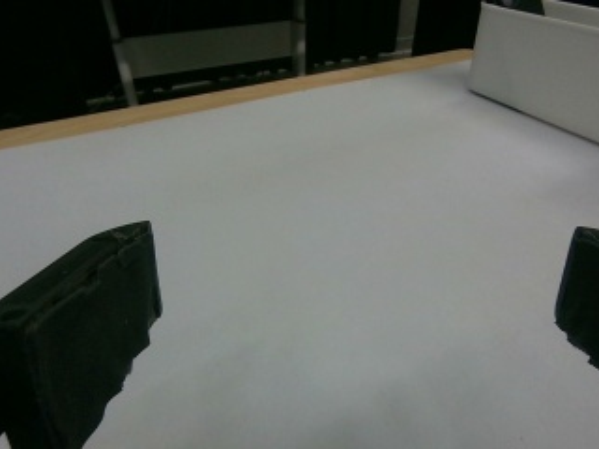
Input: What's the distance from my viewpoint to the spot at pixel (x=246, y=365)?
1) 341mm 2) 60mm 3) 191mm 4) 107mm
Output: 3
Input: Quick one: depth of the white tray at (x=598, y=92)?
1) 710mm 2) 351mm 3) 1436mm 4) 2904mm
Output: 2
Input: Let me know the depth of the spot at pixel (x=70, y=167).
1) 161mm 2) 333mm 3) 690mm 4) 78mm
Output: 2
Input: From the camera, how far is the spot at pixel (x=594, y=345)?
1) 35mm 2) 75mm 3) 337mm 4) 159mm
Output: 2
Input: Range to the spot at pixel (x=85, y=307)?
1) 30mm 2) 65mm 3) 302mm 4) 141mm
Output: 2
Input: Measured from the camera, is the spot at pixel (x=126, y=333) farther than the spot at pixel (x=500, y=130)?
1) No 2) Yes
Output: 1
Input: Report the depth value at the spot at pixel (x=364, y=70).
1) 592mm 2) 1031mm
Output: 1
